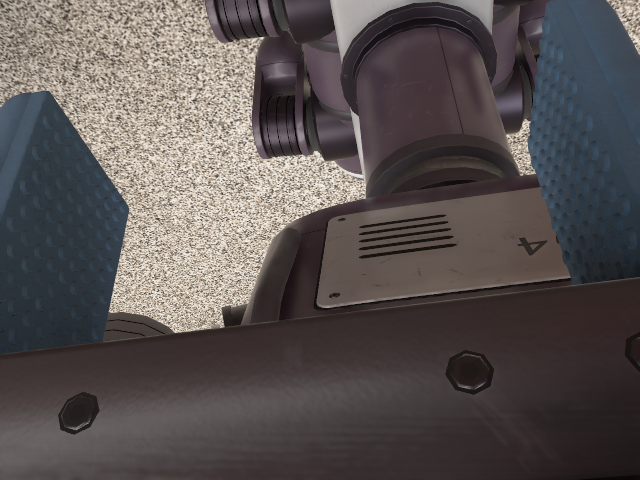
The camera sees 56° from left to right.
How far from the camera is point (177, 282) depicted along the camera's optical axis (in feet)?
7.324

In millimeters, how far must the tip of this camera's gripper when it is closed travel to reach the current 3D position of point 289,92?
899

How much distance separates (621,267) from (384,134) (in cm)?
55.9

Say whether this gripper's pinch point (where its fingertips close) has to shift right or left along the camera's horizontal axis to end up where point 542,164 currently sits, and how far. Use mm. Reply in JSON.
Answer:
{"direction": "right", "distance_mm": 49}

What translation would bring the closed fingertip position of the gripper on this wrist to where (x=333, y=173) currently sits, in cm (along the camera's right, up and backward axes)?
(4.3, 17.1, -166.2)

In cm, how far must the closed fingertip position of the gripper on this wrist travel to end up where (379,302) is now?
19.3

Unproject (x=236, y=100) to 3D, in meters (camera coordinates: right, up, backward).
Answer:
(-0.215, 0.359, -1.562)

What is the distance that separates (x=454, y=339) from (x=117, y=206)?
0.332 ft

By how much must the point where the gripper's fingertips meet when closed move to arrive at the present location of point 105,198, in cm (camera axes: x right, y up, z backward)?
(-4.5, -1.6, -0.8)

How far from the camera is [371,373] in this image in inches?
2.54

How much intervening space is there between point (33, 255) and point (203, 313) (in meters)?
2.364

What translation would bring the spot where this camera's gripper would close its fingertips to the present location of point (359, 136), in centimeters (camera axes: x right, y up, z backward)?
(5.9, 12.2, -73.4)

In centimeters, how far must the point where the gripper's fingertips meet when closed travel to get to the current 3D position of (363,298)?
19.5

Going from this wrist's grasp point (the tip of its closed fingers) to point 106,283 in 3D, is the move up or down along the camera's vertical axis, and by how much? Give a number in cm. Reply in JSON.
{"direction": "down", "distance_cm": 3.5}

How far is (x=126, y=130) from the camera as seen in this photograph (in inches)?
64.29

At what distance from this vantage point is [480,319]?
66 mm

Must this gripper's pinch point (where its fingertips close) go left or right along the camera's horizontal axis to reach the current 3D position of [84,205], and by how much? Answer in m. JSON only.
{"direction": "left", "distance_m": 0.046}

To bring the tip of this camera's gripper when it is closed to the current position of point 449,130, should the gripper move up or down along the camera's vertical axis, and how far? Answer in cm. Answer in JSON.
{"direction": "up", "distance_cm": 8.2}

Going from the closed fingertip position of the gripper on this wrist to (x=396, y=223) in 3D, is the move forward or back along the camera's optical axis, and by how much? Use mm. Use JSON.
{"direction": "forward", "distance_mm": 273}

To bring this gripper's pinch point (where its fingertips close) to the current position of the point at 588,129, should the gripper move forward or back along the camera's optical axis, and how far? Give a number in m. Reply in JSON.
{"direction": "back", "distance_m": 0.035}
